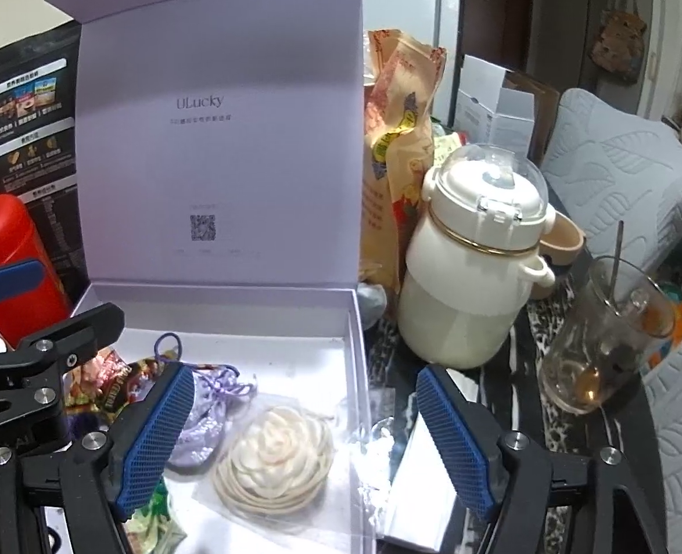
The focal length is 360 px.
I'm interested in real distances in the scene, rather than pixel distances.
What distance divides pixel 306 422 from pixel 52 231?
26.7cm

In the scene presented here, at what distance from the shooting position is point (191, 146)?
0.22 meters

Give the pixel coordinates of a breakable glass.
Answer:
(603, 344)

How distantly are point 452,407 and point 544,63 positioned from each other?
3675mm

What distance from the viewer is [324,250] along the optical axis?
9.90 inches

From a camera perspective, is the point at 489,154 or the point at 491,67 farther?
the point at 491,67

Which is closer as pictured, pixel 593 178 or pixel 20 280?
pixel 20 280

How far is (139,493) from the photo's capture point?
0.07 metres

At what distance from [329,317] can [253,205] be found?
10.4 centimetres

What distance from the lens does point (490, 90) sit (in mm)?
556

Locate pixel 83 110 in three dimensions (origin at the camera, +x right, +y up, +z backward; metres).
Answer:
(-0.196, 0.130, -0.202)

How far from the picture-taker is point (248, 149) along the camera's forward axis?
0.22 m

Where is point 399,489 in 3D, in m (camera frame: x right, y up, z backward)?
(0.038, -0.127, -0.187)

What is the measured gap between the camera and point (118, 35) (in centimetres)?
18.4

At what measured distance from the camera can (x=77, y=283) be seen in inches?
10.69

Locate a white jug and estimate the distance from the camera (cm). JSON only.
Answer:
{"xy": [473, 268], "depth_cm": 20.9}

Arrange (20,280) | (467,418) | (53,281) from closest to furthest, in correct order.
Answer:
(467,418) → (20,280) → (53,281)

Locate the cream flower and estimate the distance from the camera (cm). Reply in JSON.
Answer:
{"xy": [275, 460], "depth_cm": 18.1}

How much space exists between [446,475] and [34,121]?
402mm

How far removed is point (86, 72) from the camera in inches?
7.54
